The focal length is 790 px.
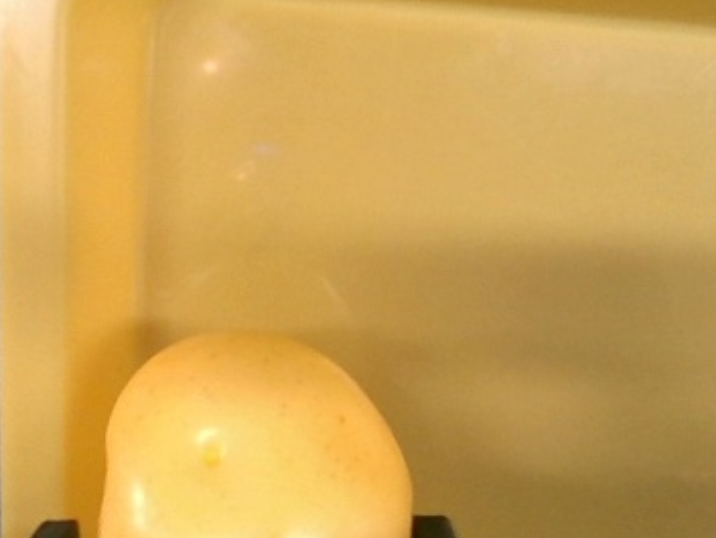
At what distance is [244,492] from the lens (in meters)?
0.132

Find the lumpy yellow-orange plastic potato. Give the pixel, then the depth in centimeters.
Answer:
(244, 526), 13.0 centimeters

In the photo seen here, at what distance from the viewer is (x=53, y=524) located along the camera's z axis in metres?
0.148

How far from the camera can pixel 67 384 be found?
0.532ft

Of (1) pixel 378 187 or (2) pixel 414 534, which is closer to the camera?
(2) pixel 414 534

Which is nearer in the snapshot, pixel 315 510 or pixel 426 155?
pixel 315 510

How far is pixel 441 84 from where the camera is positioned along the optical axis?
183 millimetres

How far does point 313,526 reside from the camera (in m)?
0.132

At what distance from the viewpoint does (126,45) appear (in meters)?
0.165

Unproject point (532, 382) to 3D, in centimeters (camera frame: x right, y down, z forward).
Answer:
(4.3, 2.8, 19.8)

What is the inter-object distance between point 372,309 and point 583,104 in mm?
68

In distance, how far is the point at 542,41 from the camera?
183 millimetres

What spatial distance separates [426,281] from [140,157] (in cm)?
7.3

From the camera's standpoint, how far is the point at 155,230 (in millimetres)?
180

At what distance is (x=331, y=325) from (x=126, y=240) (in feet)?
0.172

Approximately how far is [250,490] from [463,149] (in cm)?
9.4

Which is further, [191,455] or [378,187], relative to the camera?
[378,187]

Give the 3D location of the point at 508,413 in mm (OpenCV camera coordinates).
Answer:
(37, 36, 199)
